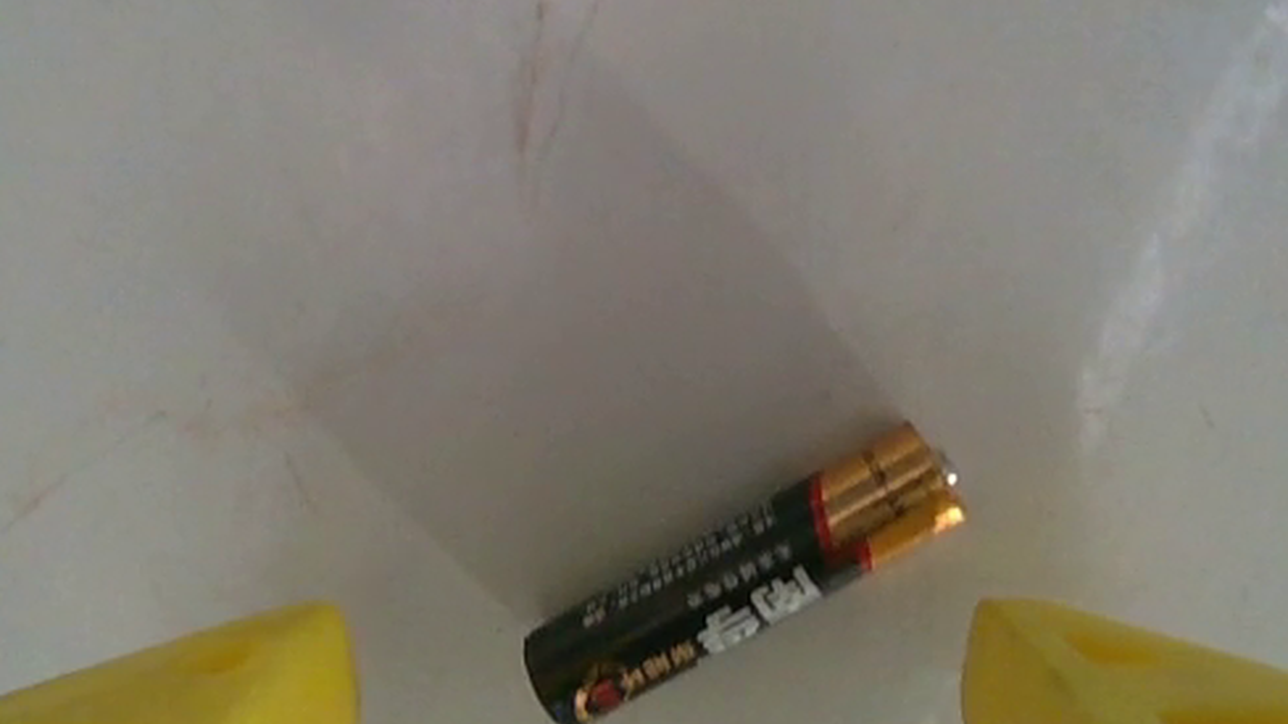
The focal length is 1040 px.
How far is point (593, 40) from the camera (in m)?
0.09
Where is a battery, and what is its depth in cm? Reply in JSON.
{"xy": [701, 598], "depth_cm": 9.5}
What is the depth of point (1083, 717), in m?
0.07
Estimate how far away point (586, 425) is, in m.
0.10
